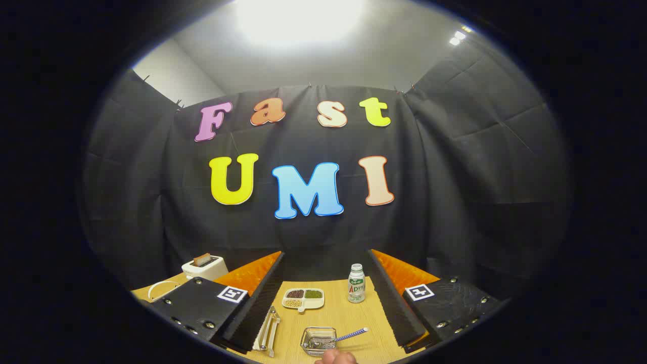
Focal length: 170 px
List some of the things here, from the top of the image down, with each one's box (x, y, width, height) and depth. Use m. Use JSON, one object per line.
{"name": "yellow letter", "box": [359, 97, 32, 29], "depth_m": 0.899}
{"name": "orange letter", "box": [250, 98, 36, 28], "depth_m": 0.839}
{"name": "orange letter", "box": [317, 101, 30, 26], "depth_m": 0.863}
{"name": "purple letter", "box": [195, 102, 38, 40], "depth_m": 0.787}
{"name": "yellow letter", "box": [209, 153, 49, 52], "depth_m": 0.768}
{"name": "orange letter", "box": [358, 156, 36, 50], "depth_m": 0.816}
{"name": "blue letter", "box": [272, 162, 72, 57], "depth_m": 0.804}
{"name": "white bottle", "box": [348, 263, 17, 40], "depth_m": 0.426}
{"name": "white divided food tray", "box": [282, 288, 43, 25], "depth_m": 0.439}

